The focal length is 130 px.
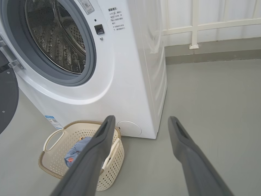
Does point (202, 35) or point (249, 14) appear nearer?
point (249, 14)

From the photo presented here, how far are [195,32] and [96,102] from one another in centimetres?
86.8

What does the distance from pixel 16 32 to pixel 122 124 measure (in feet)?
1.527

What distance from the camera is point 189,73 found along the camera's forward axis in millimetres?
883

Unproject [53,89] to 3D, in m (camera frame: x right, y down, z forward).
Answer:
(-0.300, -0.031, 0.542)

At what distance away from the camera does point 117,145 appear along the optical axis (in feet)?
1.402

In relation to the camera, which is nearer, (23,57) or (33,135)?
(23,57)

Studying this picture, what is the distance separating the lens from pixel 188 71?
907mm

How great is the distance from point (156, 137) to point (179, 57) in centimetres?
69.6

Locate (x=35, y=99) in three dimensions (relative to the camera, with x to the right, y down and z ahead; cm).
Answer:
(-41.3, 0.8, 60.5)

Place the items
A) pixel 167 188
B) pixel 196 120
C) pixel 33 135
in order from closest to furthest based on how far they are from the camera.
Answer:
pixel 167 188 → pixel 196 120 → pixel 33 135

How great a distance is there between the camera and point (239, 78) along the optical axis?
28.06 inches

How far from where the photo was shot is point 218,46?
0.940 m

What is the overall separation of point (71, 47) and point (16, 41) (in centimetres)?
18.4

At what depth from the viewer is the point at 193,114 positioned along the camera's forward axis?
0.603 meters

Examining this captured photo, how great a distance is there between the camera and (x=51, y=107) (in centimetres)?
60.6

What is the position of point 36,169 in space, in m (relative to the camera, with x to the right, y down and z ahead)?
(-0.398, 0.305, 0.581)

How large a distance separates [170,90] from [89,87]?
1.583 feet

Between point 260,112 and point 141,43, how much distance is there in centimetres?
57.2

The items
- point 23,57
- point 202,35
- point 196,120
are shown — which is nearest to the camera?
point 23,57

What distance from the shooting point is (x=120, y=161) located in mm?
473

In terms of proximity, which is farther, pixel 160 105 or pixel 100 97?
pixel 160 105

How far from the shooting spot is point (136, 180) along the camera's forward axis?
1.452 feet
